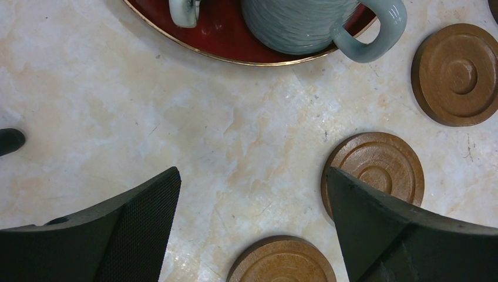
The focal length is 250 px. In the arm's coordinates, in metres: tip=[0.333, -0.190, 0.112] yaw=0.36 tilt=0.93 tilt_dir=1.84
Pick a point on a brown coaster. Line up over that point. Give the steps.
Brown coaster: at (455, 61)
Going straight down, the gripper lands at: (241, 166)
Gap right in the picture ≈ 0.230 m
Gap up in the picture ≈ 0.112 m
Picture right, in the arm's axes = (cos(yaw), sin(yaw)) = (cos(0.36), sin(0.36)) = (0.936, 0.352)
Picture up, in the arm's axes = (-sin(yaw), cos(yaw)) = (-0.352, 0.936)
Move = gap right * picture right + gap up * picture up = 0.230 * (0.936, 0.352) + 0.112 * (-0.352, 0.936) = (0.176, 0.186) m
Goal = tip + move = (0.333, -0.190) + (0.176, 0.186) = (0.509, -0.004) m
Length of the move = sqrt(0.176^2 + 0.186^2) = 0.256 m
Lined up already (within 0.02 m)? 0.256 >= 0.02, so no
